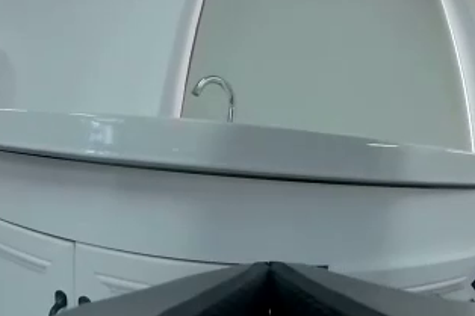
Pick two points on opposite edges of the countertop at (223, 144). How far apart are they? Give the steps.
Real span: about 5.2 cm
Opposite edges: (221, 176), (226, 123)
Span in the image = sqrt((226 - 221)^2 + (176 - 123)^2) = 53 px
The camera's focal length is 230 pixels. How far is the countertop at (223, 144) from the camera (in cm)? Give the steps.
Distance from the camera = focal length * real span / span in the image = 230 * 5.2 / 53 = 22.6 cm
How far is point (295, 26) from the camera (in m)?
1.01
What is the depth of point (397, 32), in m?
1.07
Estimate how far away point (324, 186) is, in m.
0.24
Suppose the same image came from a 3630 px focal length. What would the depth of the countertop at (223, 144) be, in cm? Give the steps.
Distance from the camera = focal length * real span / span in the image = 3630 * 5.2 / 53 = 356.2 cm
